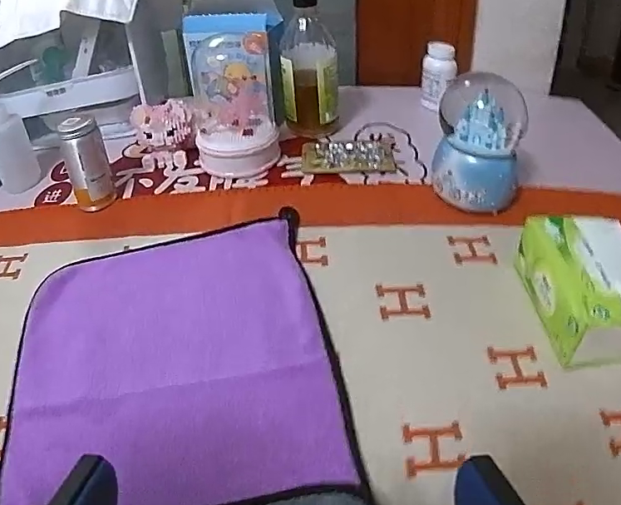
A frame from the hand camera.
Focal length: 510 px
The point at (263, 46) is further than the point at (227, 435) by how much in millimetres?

roughly 263 mm

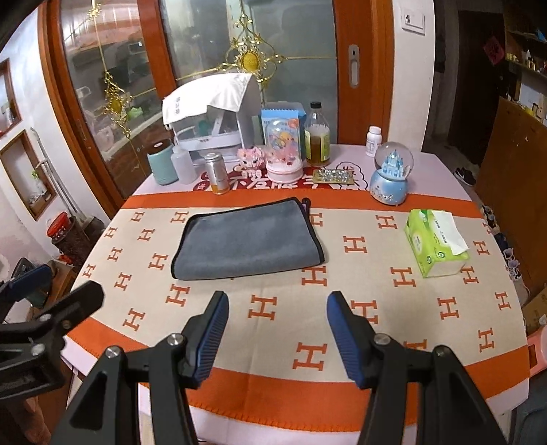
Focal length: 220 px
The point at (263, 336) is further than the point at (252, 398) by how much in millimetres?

roughly 74 mm

